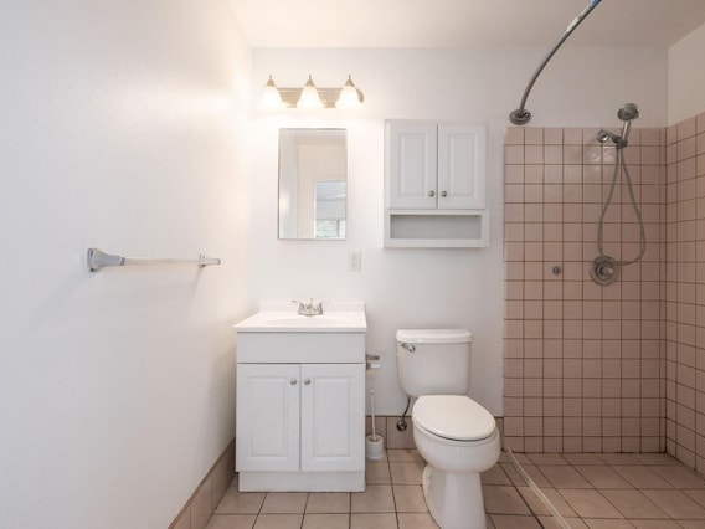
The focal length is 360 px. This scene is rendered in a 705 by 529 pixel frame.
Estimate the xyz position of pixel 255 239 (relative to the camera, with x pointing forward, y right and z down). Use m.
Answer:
(2.25, -0.59, -0.15)

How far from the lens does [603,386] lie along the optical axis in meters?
2.09

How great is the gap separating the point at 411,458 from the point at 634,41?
275 cm

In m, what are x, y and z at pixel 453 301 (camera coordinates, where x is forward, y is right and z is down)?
(2.19, 0.62, 0.22)

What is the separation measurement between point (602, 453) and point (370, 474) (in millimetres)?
1372

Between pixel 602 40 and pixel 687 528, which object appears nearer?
pixel 687 528

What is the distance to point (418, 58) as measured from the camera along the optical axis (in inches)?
86.4

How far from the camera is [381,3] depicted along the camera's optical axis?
182 cm

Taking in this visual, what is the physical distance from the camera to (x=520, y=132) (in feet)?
7.00

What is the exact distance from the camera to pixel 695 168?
189cm

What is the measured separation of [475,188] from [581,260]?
77cm

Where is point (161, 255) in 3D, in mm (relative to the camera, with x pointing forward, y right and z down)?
(1313, -669, -32)

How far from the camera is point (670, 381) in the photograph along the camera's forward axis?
2.04m

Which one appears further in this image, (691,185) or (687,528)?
(691,185)

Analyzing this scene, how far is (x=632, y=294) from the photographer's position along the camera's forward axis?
2083 millimetres

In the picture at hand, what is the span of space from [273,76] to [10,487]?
2173 millimetres

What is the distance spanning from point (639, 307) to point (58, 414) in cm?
267

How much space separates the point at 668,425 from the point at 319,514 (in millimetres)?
2037

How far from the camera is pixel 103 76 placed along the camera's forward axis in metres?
1.01

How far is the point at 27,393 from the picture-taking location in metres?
0.79
